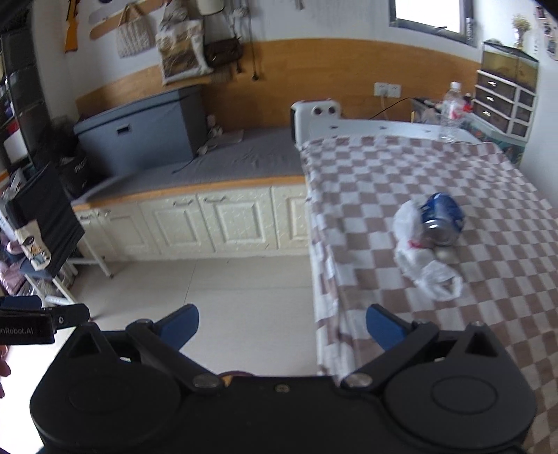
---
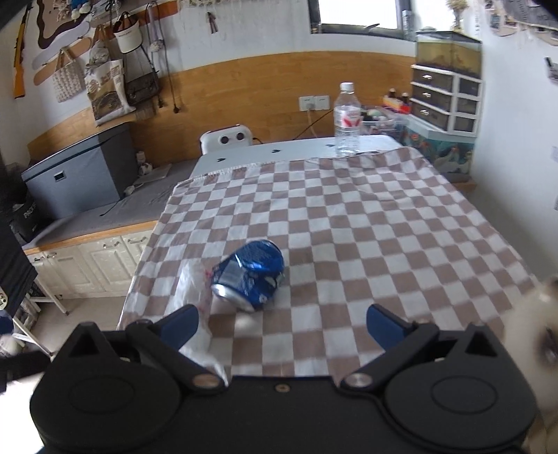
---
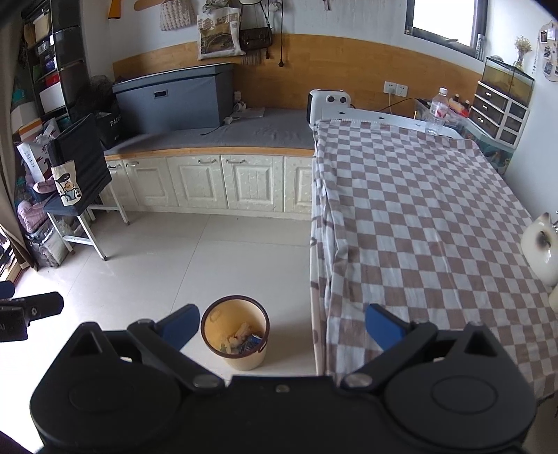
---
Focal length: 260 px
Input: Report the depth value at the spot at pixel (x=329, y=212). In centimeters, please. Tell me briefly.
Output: Around 49.0 cm.
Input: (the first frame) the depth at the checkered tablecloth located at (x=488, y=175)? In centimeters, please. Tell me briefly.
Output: Approximately 53.9 cm.
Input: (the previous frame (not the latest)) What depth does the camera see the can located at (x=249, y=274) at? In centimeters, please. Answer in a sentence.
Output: It's roughly 32.2 cm from the lens.
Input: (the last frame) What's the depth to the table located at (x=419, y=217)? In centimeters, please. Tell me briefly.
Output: Maybe 50.9 cm.
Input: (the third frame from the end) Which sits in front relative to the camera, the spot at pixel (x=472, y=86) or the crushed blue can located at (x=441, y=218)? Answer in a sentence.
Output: The crushed blue can located at (x=441, y=218) is closest.
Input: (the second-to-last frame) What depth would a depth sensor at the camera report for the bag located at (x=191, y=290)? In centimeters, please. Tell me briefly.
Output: Maybe 30.5 cm.
